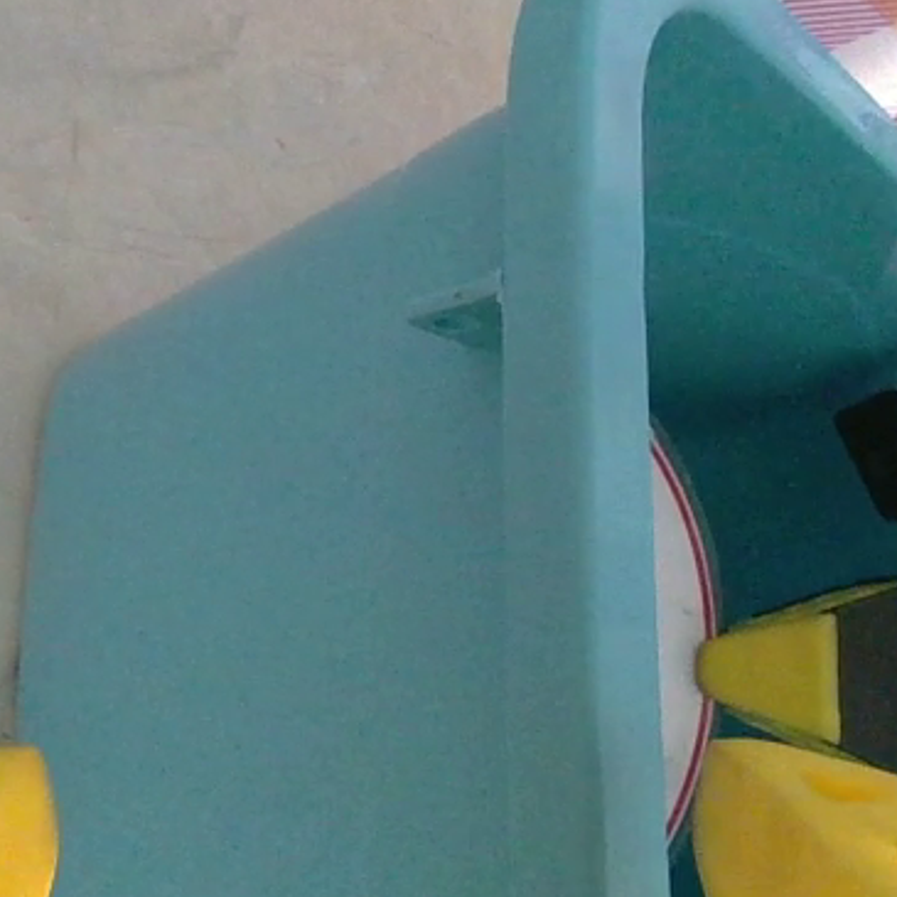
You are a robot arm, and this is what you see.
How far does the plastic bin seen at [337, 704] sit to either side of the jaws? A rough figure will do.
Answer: Best guess: 5 mm to the left.
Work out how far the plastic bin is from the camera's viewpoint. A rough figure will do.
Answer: 139 mm.
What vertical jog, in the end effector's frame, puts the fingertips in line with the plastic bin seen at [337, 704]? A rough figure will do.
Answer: Go 24 mm down.
